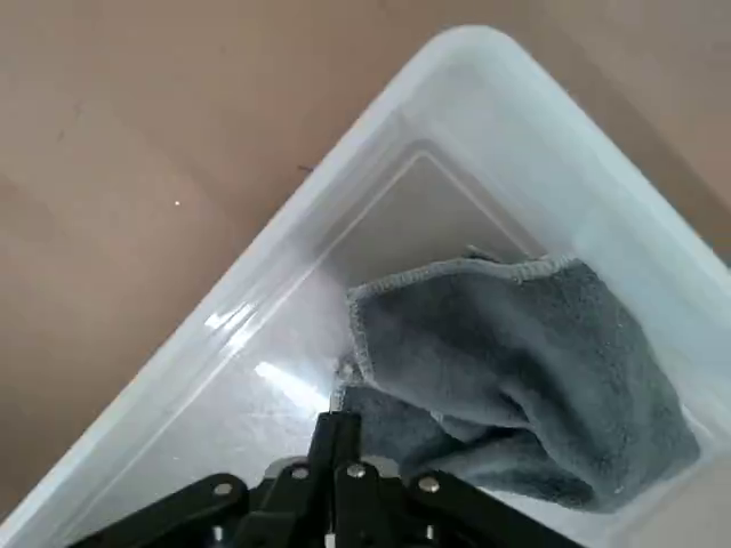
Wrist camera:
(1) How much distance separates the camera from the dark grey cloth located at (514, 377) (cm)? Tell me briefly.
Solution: Depth: 17.9 centimeters.
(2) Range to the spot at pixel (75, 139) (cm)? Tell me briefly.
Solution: Approximately 19.4 centimeters.
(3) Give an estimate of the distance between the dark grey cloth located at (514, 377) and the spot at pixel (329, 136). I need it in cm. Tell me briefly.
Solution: Straight line: 12.9 centimeters.
